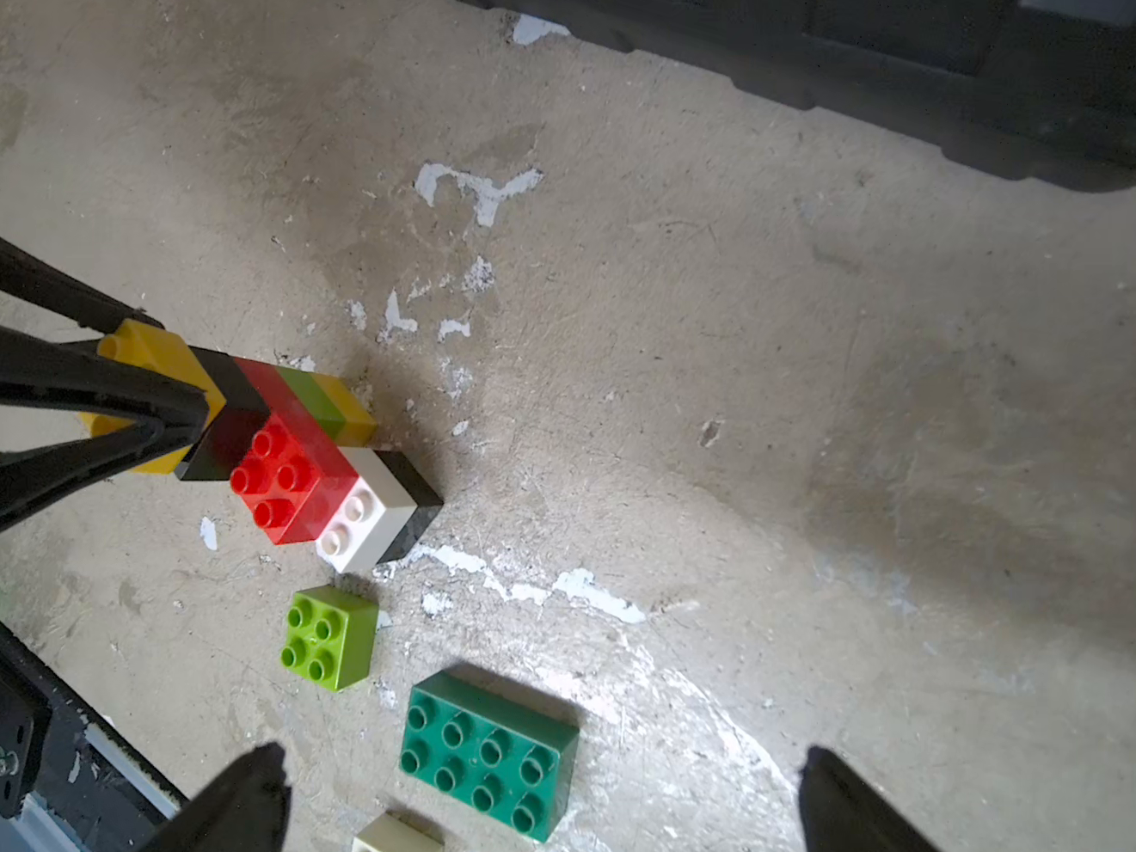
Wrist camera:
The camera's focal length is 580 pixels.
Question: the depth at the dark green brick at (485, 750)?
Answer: The dark green brick at (485, 750) sits about 0.207 m away.

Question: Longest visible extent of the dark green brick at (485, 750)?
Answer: My estimate is 0.064 m.

